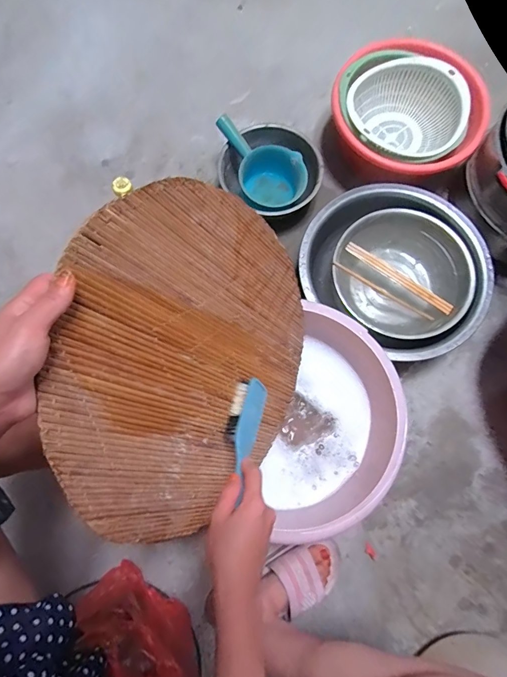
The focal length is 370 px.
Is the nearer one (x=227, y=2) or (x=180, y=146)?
(x=180, y=146)

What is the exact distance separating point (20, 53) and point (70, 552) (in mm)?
1129

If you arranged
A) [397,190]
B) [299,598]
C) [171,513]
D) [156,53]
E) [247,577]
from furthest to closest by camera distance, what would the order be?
[156,53]
[397,190]
[299,598]
[171,513]
[247,577]

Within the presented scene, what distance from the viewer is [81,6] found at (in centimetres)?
92.2

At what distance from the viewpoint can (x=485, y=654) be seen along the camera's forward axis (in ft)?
1.904

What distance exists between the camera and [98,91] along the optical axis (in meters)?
0.871

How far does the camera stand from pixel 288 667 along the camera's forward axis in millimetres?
436

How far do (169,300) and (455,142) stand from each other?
0.738 meters

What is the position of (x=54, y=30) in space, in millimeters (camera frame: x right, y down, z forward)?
(-486, -746, 919)

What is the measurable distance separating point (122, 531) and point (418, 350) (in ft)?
1.813

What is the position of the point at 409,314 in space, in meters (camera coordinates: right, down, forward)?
(0.316, -0.047, 0.755)

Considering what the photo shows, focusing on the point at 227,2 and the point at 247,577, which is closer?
the point at 247,577

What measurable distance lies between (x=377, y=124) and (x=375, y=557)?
0.914 meters

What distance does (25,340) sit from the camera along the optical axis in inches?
10.03

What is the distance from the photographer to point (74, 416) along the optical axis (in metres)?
0.311

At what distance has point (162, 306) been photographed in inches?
15.25

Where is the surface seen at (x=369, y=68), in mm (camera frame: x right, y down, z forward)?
(242, -566, 804)

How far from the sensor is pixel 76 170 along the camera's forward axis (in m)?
0.849

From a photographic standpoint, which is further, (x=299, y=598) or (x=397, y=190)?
(x=397, y=190)

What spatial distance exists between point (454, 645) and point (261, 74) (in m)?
1.241

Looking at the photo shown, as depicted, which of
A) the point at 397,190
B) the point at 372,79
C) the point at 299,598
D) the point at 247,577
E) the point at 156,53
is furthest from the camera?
the point at 156,53

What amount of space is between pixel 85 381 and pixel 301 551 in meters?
0.497

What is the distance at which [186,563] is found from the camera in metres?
0.641
